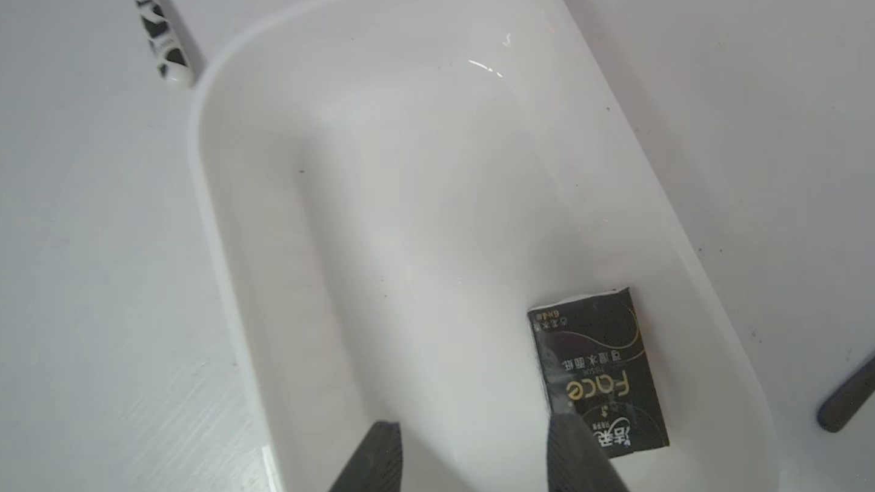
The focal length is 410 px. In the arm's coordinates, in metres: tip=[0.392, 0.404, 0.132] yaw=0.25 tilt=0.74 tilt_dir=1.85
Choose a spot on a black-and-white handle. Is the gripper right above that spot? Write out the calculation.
Black-and-white handle: pixel (145, 2)
Where the gripper would land: (449, 370)
Error right in the picture ≈ -0.193 m
Error up in the picture ≈ 0.199 m
Picture right, in the arm's axes = (cos(yaw), sin(yaw)) = (cos(0.25), sin(0.25)) = (0.969, 0.247)
Picture up, in the arm's axes = (-sin(yaw), cos(yaw)) = (-0.247, 0.969)
Move = error right · picture right + error up · picture up = -0.193 · (0.969, 0.247) + 0.199 · (-0.247, 0.969) = (-0.236, 0.145) m
New position = tip + move = (0.392, 0.404) + (-0.236, 0.145) = (0.156, 0.549) m
Length of the move = √((-0.236)² + 0.145²) = 0.277 m
Lined up (within 0.02 m)? 0.277 ≥ 0.02, so no
